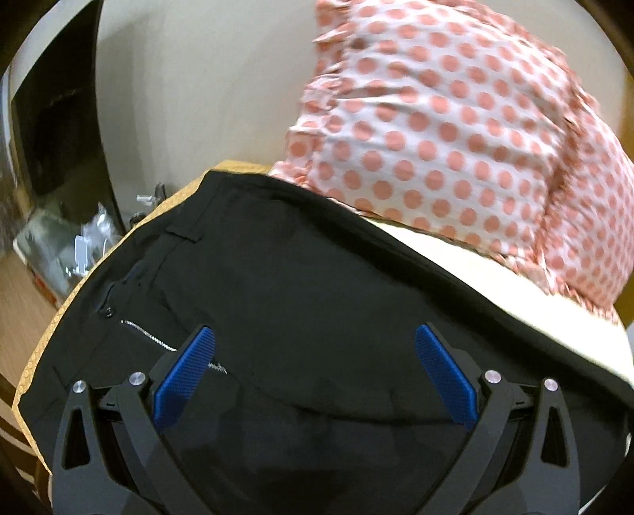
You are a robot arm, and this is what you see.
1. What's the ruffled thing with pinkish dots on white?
It's a polka-dot pillow with a ruffled edge.
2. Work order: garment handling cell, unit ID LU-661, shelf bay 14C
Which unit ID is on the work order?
The unit ID is LU-661.
3. Along the viewing direction, how far away is the spot at pixel (159, 341)? Give it in inches. Leave out the unit.
6.3
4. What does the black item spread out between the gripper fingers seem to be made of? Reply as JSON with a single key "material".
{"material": "fabric"}
5. Is pixel (169, 439) in excess of 3.4 inches from the lens? Answer yes or no.
Yes
6. which of pixel (273, 131) and pixel (317, 104) does the camera see from farther away
pixel (273, 131)
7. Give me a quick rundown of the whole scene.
A black garment with a metallic zipper is laid out over a yellow-edged surface, with the two dark gripper fingers reaching in from the bottom. Polka-dot ruffled pillows sit at the upper right against a pale backing. On the left there's a dark opening, some clear plastic and a bit of wooden floor.
